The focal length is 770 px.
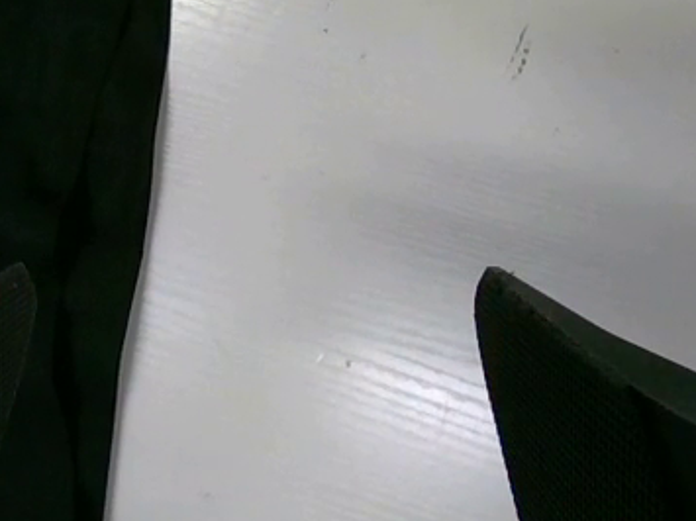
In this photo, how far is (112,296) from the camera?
0.31 meters

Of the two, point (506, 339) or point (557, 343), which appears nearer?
point (557, 343)

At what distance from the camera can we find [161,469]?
1.106 ft

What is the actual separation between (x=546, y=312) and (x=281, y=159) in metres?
0.19

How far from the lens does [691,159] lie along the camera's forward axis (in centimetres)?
29.1

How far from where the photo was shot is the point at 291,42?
281mm

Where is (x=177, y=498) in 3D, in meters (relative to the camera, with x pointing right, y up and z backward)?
(-0.075, -0.103, -0.341)

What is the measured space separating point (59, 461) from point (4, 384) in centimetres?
21.4

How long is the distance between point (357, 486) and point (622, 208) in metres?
0.16

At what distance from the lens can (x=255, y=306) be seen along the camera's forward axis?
1.029 feet

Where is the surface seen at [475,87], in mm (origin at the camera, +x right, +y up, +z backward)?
(47, 65, -285)

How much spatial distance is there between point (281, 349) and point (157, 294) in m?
0.06

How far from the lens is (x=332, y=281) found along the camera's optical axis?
0.31 m

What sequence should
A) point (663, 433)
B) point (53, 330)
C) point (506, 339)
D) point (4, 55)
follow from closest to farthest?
point (663, 433) < point (506, 339) < point (4, 55) < point (53, 330)

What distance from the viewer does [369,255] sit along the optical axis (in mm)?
306

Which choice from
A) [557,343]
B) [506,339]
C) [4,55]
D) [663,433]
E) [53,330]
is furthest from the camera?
[53,330]

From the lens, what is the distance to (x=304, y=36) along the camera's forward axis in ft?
0.92

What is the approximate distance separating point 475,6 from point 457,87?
3.0 centimetres

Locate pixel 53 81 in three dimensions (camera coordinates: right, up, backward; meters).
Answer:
(-0.113, 0.068, -0.281)

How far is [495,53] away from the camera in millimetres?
281

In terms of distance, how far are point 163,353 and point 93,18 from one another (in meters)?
0.14

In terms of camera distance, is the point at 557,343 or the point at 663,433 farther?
the point at 557,343

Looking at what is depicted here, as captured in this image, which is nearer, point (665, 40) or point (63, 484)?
point (665, 40)
